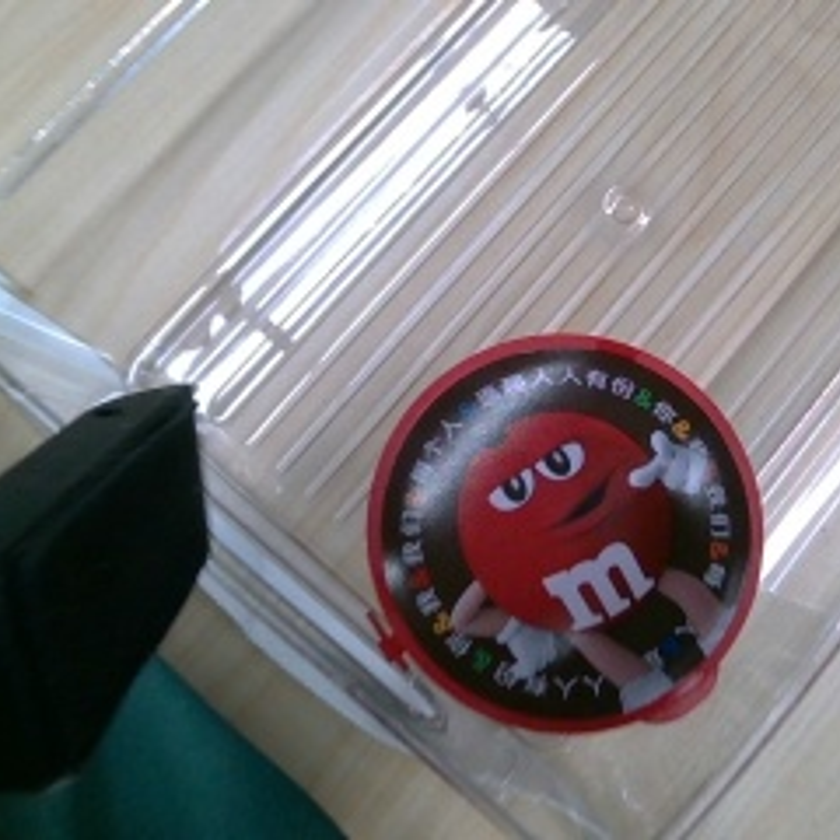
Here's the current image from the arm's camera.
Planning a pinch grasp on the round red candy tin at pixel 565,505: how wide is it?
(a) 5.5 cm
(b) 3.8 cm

a

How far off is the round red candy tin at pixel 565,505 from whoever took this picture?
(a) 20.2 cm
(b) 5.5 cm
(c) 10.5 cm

c

